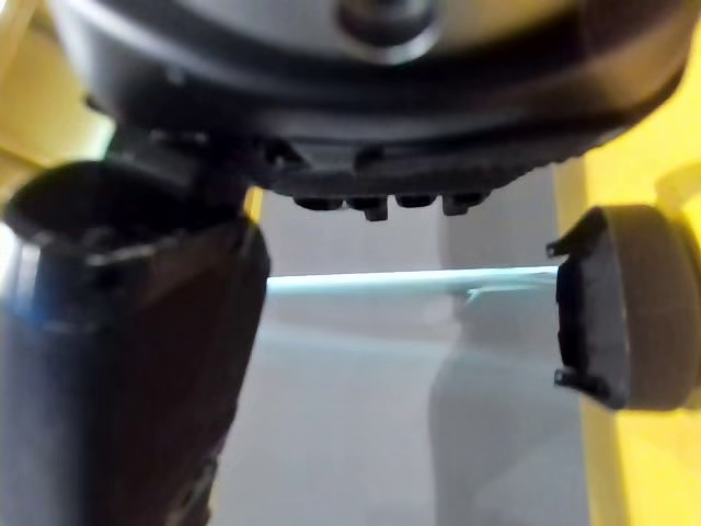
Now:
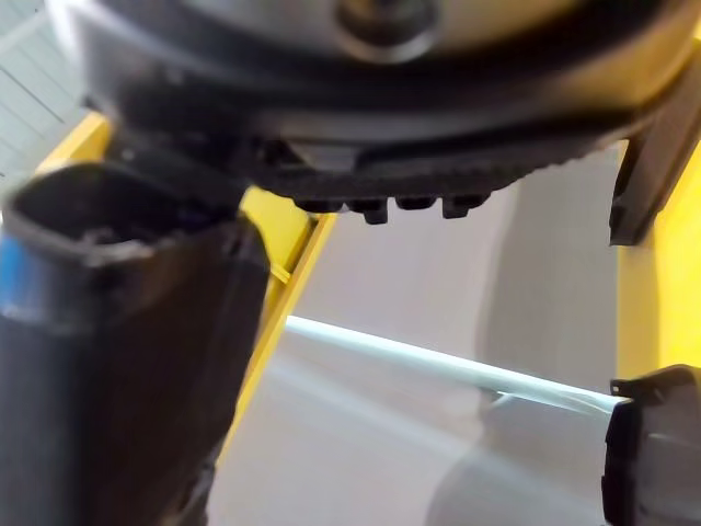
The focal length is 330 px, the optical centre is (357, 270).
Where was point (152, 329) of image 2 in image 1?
on the gripper
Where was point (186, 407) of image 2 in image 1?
on the gripper
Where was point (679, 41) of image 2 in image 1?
moved
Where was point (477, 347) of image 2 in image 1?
[441, 257]
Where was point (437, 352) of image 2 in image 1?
[405, 271]
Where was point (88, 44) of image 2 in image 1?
moved
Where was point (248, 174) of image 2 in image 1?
on the gripper
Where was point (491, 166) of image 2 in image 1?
on the gripper
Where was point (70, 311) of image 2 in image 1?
on the gripper
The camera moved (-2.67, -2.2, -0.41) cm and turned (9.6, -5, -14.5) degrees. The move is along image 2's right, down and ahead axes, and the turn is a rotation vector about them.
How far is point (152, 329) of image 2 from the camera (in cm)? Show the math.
In image 1: it moves with the camera, so can't triangulate
Depth ≈ 4.7 cm
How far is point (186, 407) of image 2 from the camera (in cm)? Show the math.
In image 1: it moves with the camera, so can't triangulate
Depth ≈ 5.8 cm
